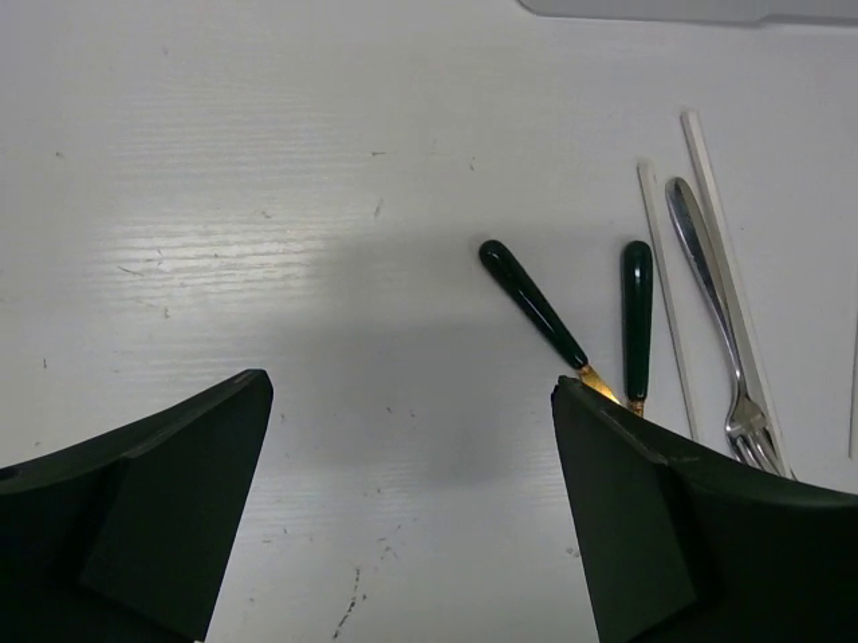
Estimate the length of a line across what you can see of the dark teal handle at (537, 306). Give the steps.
Actual size ~ 8.2 cm
Edges: (484, 243), (585, 364)
Size in pixels = sqrt((585 - 484)**2 + (364 - 243)**2) = 158 px
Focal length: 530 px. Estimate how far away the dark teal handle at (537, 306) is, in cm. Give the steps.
Distance = focal length * actual size / size in pixels = 530 * 8.2 / 158 = 27.5 cm
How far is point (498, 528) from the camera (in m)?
0.279
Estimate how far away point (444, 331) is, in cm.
26.3
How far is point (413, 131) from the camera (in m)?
0.252
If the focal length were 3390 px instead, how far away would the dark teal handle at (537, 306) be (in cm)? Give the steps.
Distance = focal length * actual size / size in pixels = 3390 * 8.2 / 158 = 175.9 cm
